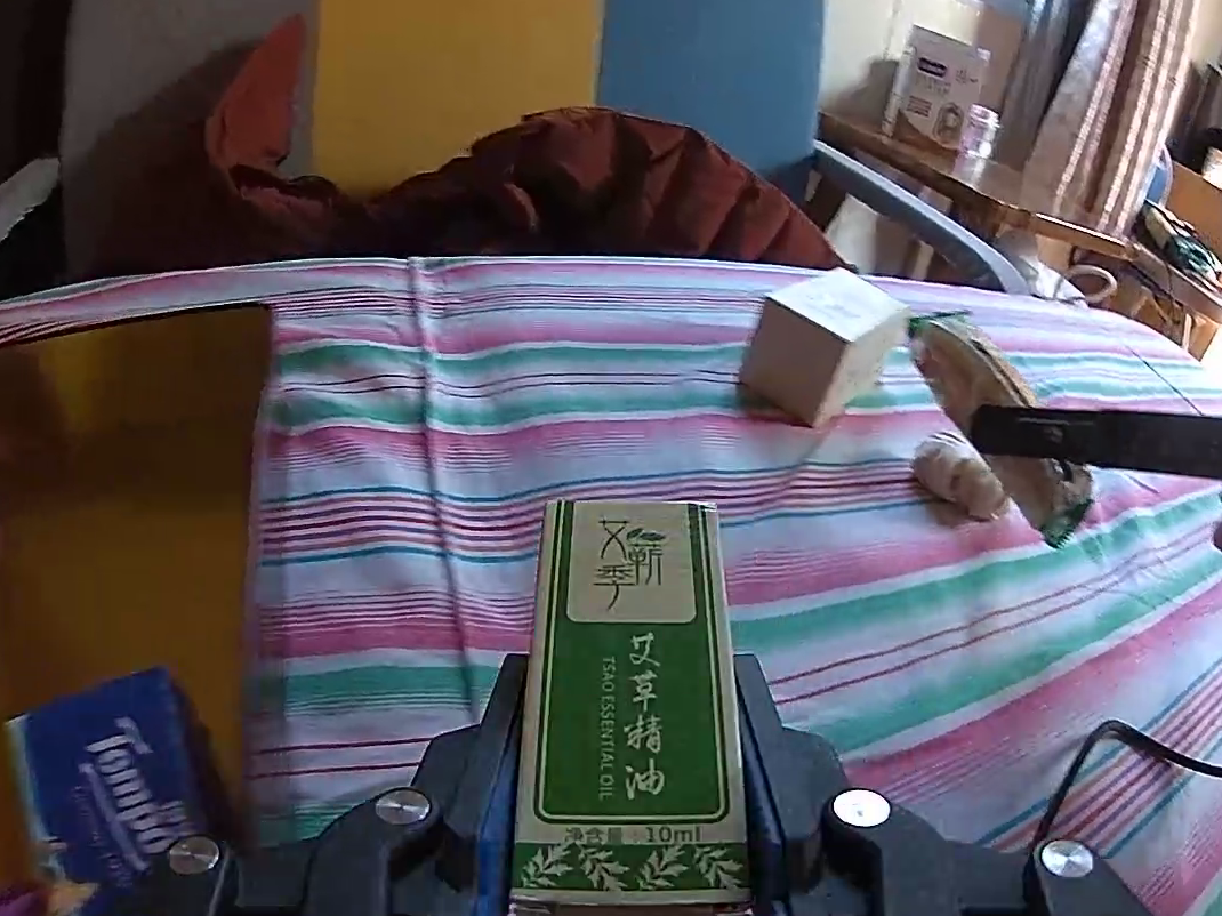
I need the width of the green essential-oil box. 30 millimeters.
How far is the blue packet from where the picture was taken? 117 millimeters.
